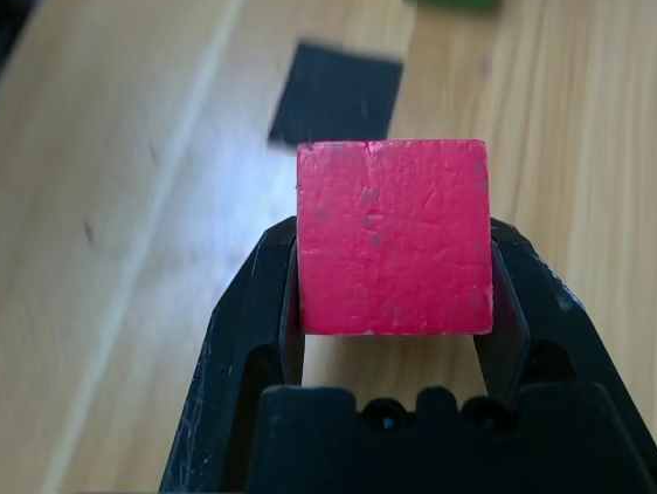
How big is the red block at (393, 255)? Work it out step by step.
Actual span ≈ 4.2 cm
Edges: (392, 141), (395, 335)
Apparent span = √((395 - 392)² + (335 - 141)²) = 194 px
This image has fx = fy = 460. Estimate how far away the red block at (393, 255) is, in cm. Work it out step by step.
Distance = focal length · actual span / apparent span = 460 · 4.2 / 194 = 10.0 cm
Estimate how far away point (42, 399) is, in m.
0.155
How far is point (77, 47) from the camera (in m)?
0.196
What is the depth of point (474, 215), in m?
0.101
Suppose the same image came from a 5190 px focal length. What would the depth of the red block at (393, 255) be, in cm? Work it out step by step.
Distance = focal length · actual span / apparent span = 5190 · 4.2 / 194 = 112.4 cm
